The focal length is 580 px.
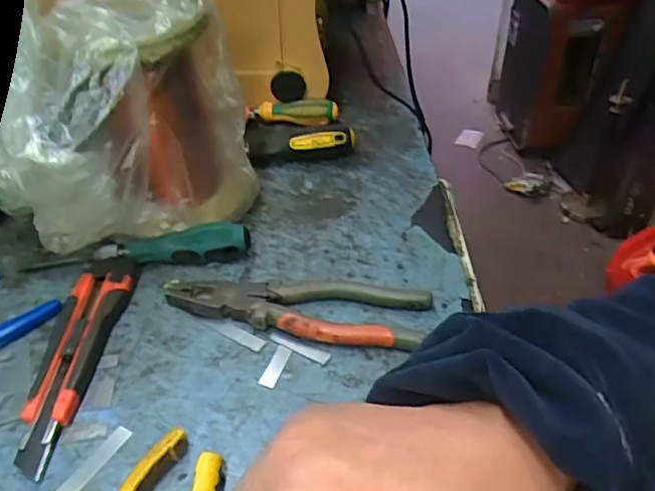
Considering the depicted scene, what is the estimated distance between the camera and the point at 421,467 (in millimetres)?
195

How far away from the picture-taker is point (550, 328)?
0.821 feet

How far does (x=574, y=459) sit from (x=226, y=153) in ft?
1.237

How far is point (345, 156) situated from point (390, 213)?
105 millimetres

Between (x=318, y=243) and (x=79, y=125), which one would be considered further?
(x=318, y=243)

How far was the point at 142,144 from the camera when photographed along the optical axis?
1.350 ft

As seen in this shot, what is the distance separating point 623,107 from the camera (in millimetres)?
1747

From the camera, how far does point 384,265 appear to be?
479 mm

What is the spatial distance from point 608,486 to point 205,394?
0.261 m

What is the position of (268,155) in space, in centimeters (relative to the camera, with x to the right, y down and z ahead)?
(-6.1, -9.3, 60.1)

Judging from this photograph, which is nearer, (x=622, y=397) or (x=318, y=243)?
(x=622, y=397)

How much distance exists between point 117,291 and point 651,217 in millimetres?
1786

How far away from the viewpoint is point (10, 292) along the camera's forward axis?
0.463 metres

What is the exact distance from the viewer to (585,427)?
0.651 ft

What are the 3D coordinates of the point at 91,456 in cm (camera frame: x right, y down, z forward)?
(-14.1, 12.6, 34.8)

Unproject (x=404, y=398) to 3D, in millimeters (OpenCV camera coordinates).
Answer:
(33, 66, 250)

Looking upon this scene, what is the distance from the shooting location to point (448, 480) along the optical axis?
0.193m

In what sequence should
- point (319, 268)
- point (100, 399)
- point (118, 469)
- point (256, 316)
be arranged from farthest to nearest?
point (319, 268) → point (256, 316) → point (100, 399) → point (118, 469)

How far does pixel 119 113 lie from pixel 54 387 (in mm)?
181

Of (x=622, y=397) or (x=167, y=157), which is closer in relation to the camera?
(x=622, y=397)

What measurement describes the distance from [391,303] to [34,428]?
0.250 m

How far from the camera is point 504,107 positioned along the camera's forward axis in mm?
2392

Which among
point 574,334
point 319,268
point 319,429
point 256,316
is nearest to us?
point 319,429
